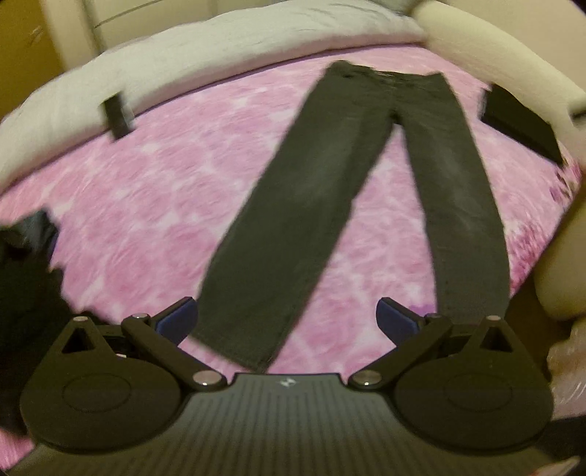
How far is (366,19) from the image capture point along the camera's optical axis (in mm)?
828

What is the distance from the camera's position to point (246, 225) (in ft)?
1.513

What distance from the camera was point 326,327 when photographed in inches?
14.49

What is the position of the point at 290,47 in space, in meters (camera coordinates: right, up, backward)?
(0.002, 0.657, -0.774)

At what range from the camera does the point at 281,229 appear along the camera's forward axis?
0.453 metres

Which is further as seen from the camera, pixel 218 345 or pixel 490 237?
pixel 490 237

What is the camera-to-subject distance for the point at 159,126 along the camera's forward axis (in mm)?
662

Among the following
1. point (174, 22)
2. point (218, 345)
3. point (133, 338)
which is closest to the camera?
point (133, 338)

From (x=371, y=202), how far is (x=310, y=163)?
149 millimetres

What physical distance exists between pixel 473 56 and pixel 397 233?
1048mm

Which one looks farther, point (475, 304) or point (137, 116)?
point (137, 116)

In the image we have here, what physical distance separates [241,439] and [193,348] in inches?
14.06

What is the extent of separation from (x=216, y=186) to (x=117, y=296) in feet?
0.954

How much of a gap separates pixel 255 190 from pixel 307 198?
0.334 ft

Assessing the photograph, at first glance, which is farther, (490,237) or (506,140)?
(506,140)

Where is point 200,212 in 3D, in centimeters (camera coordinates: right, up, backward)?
(-17.1, 4.6, -49.4)

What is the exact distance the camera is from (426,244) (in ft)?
1.438

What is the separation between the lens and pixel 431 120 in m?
0.629

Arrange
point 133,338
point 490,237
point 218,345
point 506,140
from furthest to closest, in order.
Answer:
point 506,140, point 490,237, point 218,345, point 133,338

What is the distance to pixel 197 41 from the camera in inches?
29.31

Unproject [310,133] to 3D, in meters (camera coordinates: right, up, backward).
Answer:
(0.047, 0.240, -0.595)

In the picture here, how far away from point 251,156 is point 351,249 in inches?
11.93

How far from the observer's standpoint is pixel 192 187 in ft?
1.741
